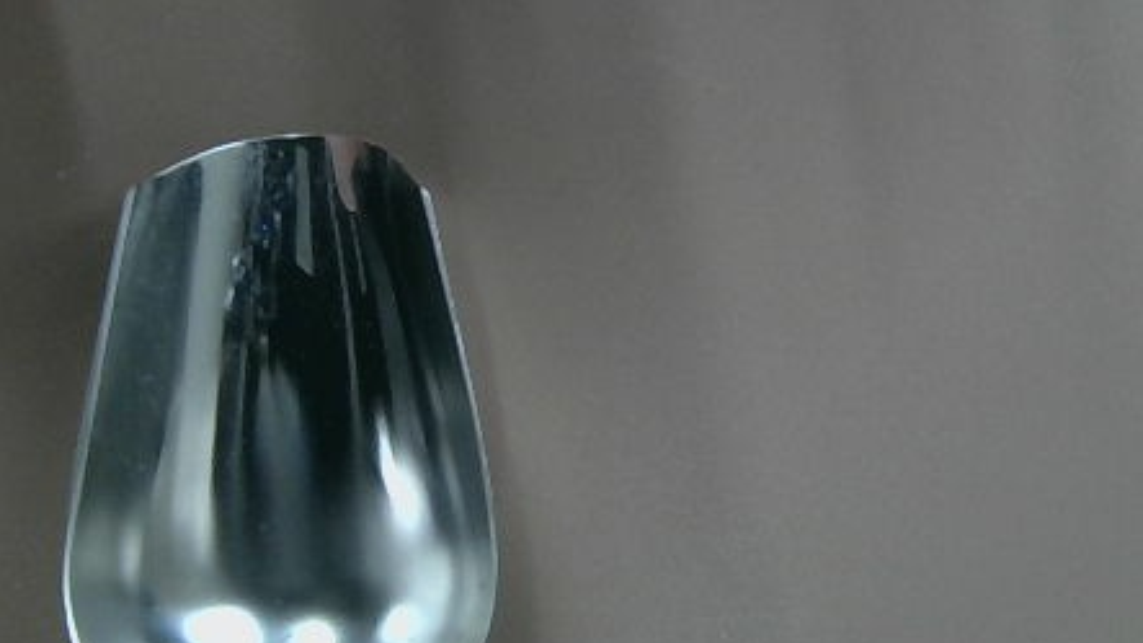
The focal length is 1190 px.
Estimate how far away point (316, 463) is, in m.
0.278
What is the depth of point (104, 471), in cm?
27.2
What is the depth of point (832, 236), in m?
0.293
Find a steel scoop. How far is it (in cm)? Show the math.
Position in the image: (279, 548)
Edges: (68, 542), (494, 542)
Apparent size = 494 - 68 = 426 px
True size ≈ 9.5 cm
Depth = focal length × true size / apparent size = 1190 × 9.5 / 426 = 26.5 cm
